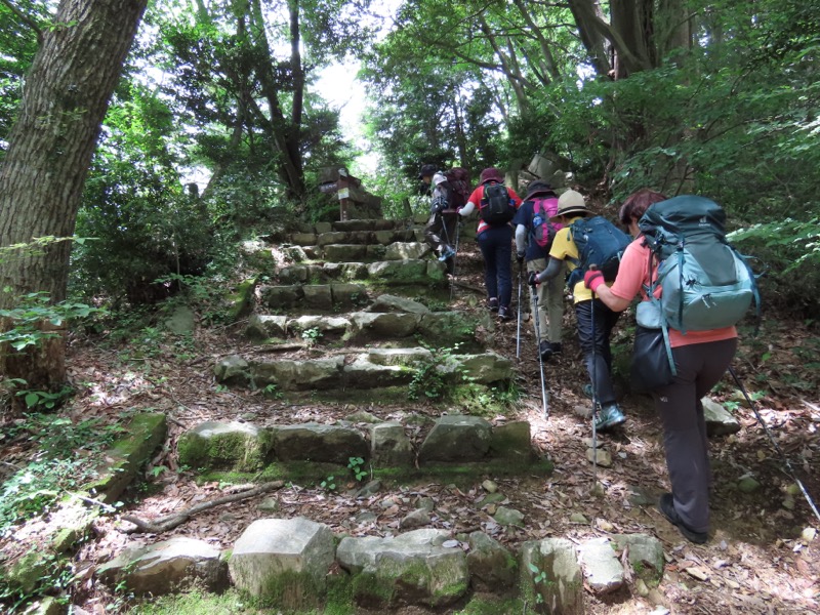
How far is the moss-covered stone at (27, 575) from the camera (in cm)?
188.8
